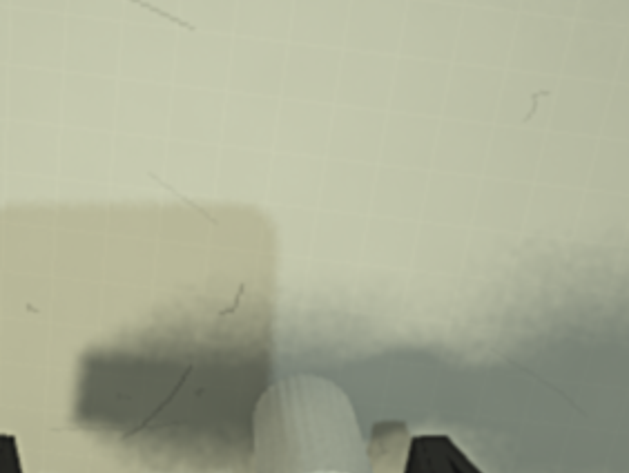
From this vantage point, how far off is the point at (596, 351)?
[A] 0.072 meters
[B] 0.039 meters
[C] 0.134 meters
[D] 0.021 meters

[C]

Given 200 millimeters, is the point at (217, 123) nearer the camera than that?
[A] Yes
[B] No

[A]

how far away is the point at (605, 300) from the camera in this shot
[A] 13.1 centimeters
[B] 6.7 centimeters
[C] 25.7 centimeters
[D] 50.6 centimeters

[A]

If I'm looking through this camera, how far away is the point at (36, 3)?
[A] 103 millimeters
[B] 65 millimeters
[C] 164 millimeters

[A]

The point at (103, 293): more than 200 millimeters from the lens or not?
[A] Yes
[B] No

[B]

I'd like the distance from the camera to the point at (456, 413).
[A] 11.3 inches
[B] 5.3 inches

[B]

